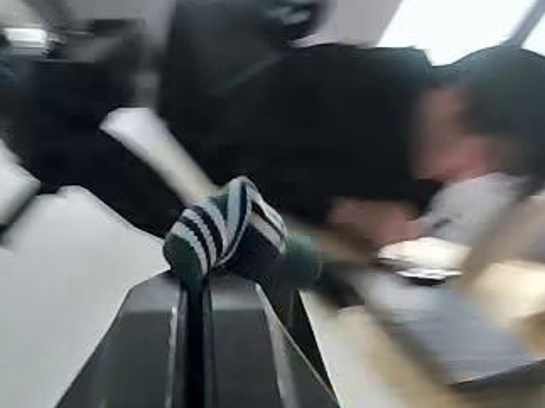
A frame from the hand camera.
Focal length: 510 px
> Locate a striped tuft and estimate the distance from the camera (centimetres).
[225, 233], 10cm
